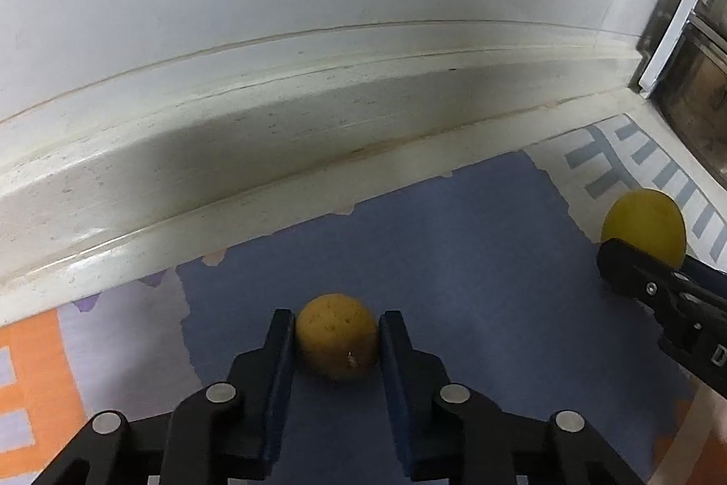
> To drag a cursor across this photo from the yellow-green fruit at (645,218) to the small brown-yellow round fruit at (335,328), which way would you move the mouse, left or right?
Options: right | left
left
> If the small brown-yellow round fruit at (335,328) and the yellow-green fruit at (645,218) were swept rightward together in the camera's view, which of the small brown-yellow round fruit at (335,328) or the yellow-green fruit at (645,218) would be at the back, liable to be bumped from behind?
Options: the small brown-yellow round fruit | the yellow-green fruit
the small brown-yellow round fruit
